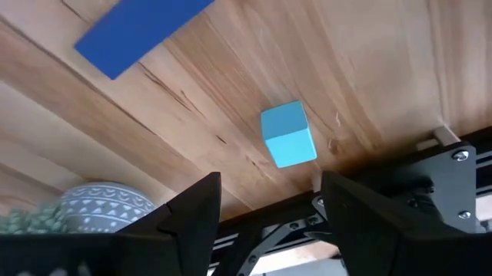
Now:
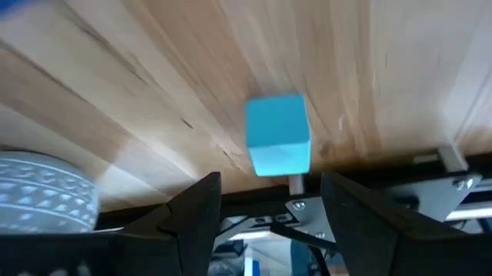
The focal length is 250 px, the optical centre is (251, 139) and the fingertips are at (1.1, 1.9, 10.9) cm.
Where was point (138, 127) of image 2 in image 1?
[187, 149]
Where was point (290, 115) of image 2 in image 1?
[292, 114]
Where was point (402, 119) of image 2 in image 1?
[388, 109]
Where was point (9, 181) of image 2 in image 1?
[101, 199]
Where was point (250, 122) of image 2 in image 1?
[265, 123]
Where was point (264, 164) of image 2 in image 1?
[281, 156]
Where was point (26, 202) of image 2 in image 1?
[113, 214]
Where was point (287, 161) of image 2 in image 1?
[295, 149]
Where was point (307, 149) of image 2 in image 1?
[307, 136]
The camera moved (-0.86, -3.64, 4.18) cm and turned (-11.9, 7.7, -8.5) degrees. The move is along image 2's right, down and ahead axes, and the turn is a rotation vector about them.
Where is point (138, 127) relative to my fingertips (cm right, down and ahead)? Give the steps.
Same point in image 1: (187, 149)
Lens distortion: small
Corrected for the turn = (187, 149) rotated by (11.9, -7.7, 8.5) degrees = (151, 83)
Parallax in y = 83 - 127 = -44 px
Pixels from centre = 83 - 139 = -56 px
Depth = (focal length * move down - pixels from centre * move ahead) / parallax = (250 * (-3.64) - (-56) * 4.18) / (-44) = (-910 - (-234.08)) / (-44) = -675.92 / (-44) = 15.4 cm
Right of the camera = (x - centre x) * depth / focal length = (138 - 251) * 15.4 / 250 = -7.0 cm
Down from the camera = (y - centre y) * depth / focal length = (127 - 139) * 15.4 / 250 = -0.7 cm
From the fingertips = (right, down, depth) - fingertips = (-7.0, -0.7, 15.4) - (1.1, 1.9, 10.9) = (-8.1, -2.6, 4.5) cm
Is that point where the fingertips would close? no
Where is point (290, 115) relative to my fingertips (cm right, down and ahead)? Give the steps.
Same point in image 1: (292, 114)
Lens distortion: small
Corrected for the turn = (292, 114) rotated by (11.9, -7.7, 8.5) degrees = (266, 65)
Parallax in y = 65 - 115 = -50 px
Pixels from centre = 65 - 139 = -74 px
Depth = (focal length * move down - pixels from centre * move ahead) / parallax = (250 * (-3.64) - (-74) * 4.18) / (-50) = (-910 - (-309.32)) / (-50) = -600.68 / (-50) = 12.0 cm
Right of the camera = (x - centre x) * depth / focal length = (290 - 251) * 12.0 / 250 = 1.9 cm
Down from the camera = (y - centre y) * depth / focal length = (115 - 139) * 12.0 / 250 = -1.2 cm
From the fingertips = (right, down, depth) - fingertips = (1.9, -1.2, 12.0) - (1.1, 1.9, 10.9) = (0.8, -3.1, 1.1) cm
Is that point where the fingertips would close? no
